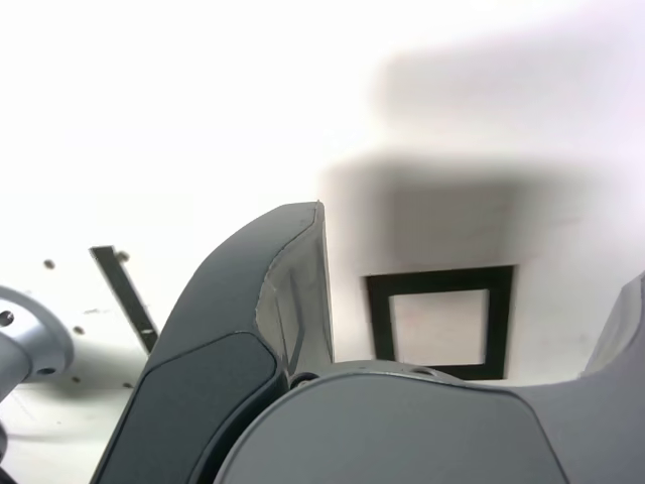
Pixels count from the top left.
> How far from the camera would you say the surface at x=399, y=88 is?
Maybe 199 millimeters.
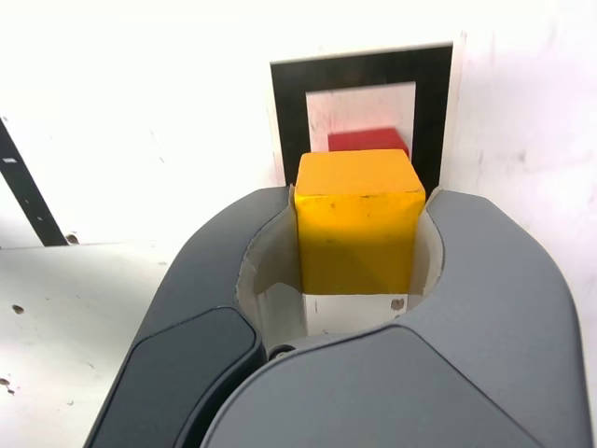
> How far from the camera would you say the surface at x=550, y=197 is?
Maybe 232 millimeters.
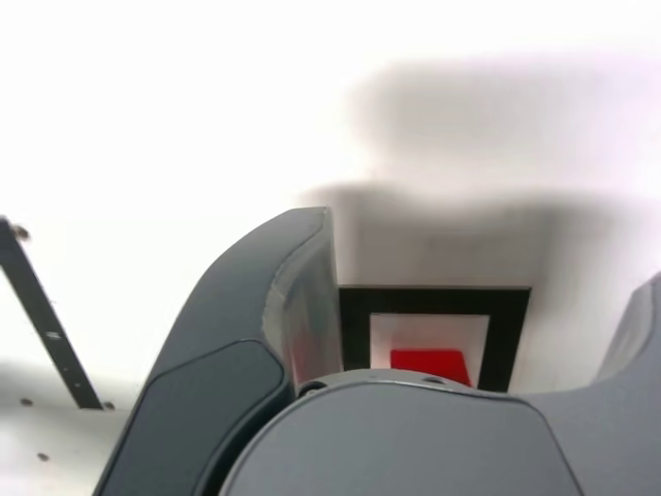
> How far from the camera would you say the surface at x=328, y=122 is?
Maybe 169 millimeters.
